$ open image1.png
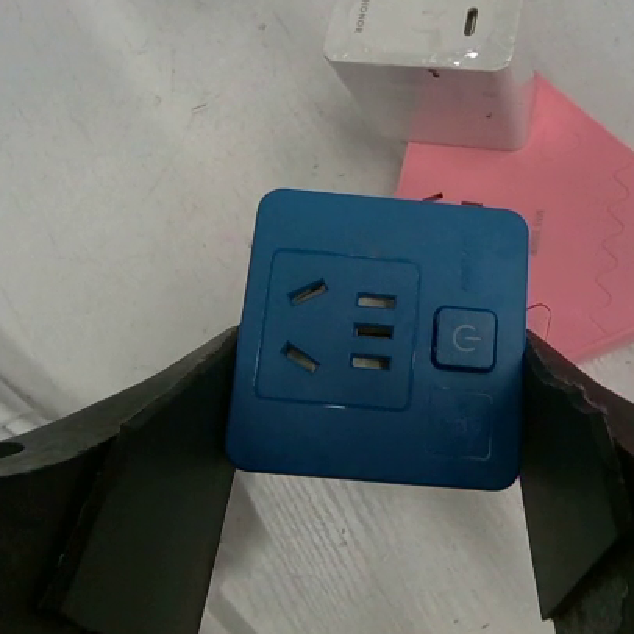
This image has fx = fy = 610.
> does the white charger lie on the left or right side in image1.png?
right
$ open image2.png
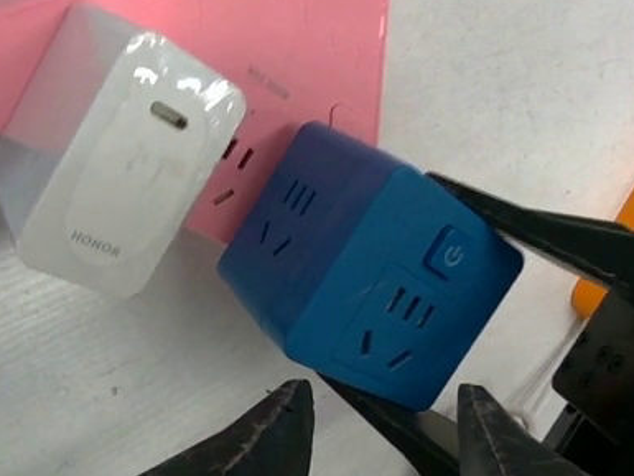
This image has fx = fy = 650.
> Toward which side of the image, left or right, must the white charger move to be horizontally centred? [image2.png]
right
